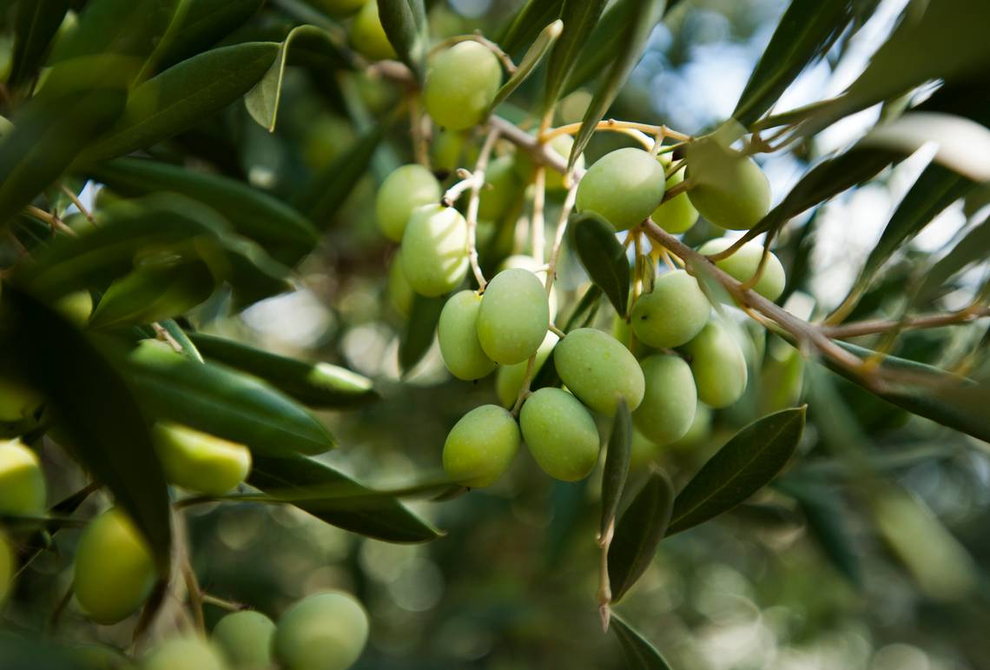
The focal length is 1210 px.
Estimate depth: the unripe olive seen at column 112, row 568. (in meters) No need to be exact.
0.24 meters, roughly.
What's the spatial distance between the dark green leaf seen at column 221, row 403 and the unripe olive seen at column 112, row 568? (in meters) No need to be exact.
Approximately 0.04 meters.
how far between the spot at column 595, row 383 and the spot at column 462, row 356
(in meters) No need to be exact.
Estimated: 0.03 meters.
